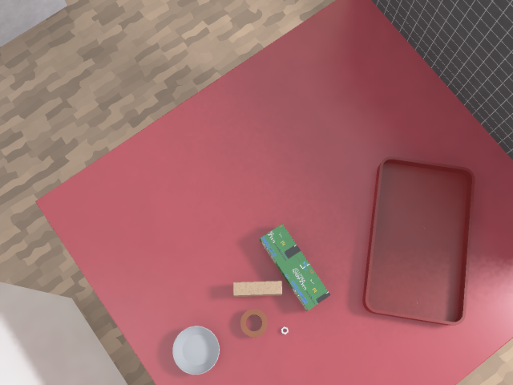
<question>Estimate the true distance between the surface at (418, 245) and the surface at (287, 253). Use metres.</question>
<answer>0.274</answer>
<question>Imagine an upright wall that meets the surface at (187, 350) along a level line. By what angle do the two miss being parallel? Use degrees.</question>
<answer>89</answer>
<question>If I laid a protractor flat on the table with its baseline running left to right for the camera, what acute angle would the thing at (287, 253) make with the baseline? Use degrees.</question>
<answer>57</answer>
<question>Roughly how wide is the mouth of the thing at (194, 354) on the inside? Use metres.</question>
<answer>0.088</answer>
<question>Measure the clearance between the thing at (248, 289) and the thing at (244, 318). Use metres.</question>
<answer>0.026</answer>
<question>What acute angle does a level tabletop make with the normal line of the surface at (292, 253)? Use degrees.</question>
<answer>90</answer>
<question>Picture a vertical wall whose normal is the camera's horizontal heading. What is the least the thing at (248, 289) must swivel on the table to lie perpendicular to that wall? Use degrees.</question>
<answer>88</answer>
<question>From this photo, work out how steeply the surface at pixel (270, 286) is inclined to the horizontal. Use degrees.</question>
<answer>0</answer>
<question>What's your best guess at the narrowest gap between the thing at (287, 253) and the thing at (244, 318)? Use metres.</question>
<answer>0.073</answer>
